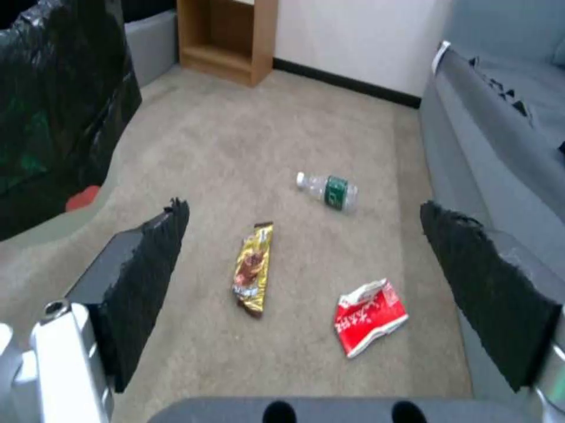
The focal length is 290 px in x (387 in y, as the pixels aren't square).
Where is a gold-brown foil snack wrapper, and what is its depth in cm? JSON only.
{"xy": [252, 266], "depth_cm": 63.0}
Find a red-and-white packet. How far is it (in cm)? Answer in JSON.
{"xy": [371, 312], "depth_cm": 58.1}
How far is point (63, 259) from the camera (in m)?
0.588
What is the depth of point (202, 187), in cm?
81.6
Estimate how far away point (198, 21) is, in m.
1.510
